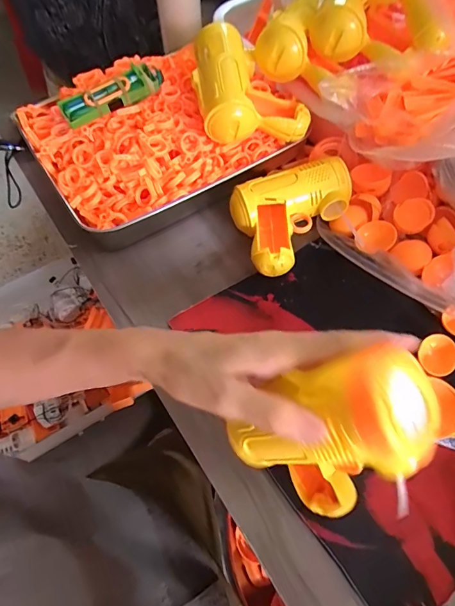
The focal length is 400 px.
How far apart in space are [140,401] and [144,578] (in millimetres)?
340

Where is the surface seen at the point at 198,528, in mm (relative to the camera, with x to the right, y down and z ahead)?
(-33, 257, 457)

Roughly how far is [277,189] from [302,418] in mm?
287

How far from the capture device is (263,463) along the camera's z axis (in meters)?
0.28

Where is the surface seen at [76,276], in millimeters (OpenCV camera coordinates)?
(-266, -47, 710)

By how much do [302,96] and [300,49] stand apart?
0.08 m

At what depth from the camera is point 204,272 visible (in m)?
0.45

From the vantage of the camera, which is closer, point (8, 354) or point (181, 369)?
point (181, 369)

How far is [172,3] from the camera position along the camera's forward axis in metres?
0.51

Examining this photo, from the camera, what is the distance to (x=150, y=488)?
18.83 inches

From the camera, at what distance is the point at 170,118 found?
0.46 meters

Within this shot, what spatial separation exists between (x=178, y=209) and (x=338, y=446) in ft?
1.11

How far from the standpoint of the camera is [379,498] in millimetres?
333

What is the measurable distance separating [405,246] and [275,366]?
0.902 feet

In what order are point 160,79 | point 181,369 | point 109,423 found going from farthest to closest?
point 109,423 → point 160,79 → point 181,369

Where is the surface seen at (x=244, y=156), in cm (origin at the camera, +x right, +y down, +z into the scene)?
(2.0, -17.1, 46.9)

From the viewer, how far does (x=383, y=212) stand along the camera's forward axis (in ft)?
1.50

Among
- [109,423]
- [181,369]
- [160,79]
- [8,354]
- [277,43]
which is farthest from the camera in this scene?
[109,423]

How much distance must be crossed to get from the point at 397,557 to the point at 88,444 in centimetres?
48.9

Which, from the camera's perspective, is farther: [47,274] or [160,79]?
[47,274]

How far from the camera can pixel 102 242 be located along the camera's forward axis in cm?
47.1

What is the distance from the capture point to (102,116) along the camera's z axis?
0.45 metres
